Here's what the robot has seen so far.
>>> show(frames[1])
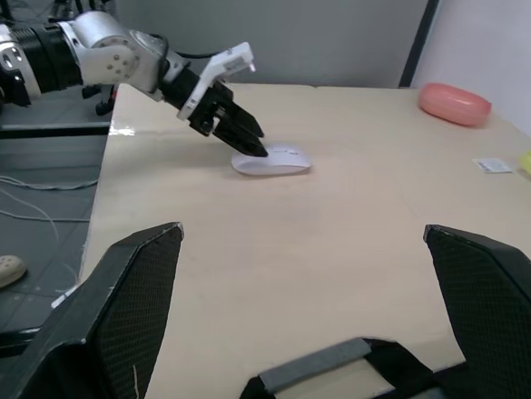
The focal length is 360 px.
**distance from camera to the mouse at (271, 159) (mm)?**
490 mm

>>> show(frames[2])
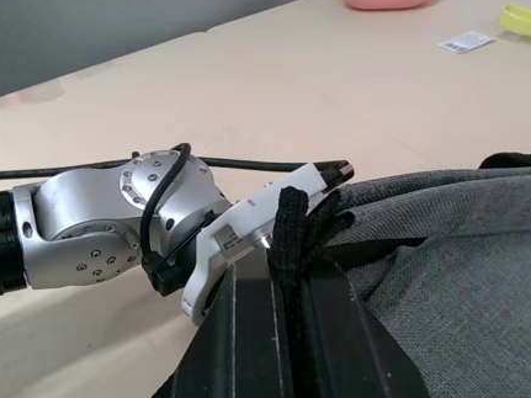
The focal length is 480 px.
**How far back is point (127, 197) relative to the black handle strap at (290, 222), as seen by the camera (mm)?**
173 mm

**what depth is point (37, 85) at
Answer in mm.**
673 mm

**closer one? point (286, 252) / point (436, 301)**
point (286, 252)

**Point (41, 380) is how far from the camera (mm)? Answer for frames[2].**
277 mm

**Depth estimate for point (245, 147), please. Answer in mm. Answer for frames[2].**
456 mm

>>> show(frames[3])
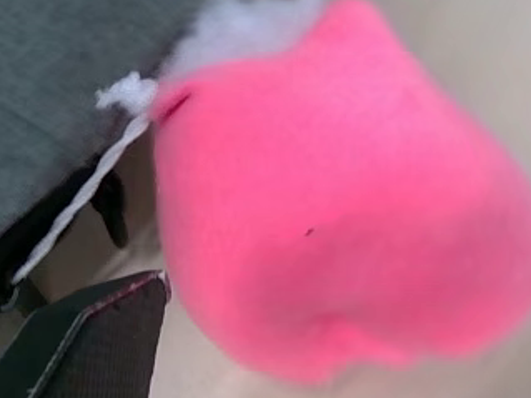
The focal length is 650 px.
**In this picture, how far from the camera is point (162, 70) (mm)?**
144 mm

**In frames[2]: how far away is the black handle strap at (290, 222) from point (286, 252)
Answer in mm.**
5 mm

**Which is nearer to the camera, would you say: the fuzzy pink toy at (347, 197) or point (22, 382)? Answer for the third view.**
point (22, 382)

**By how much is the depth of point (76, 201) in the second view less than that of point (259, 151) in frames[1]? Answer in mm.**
236 mm

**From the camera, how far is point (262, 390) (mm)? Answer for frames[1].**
251 mm

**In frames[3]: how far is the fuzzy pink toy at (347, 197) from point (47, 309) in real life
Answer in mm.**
58 mm

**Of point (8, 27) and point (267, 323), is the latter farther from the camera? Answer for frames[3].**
no

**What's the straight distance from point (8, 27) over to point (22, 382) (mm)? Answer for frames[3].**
99 mm

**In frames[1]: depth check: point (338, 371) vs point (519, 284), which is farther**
point (338, 371)

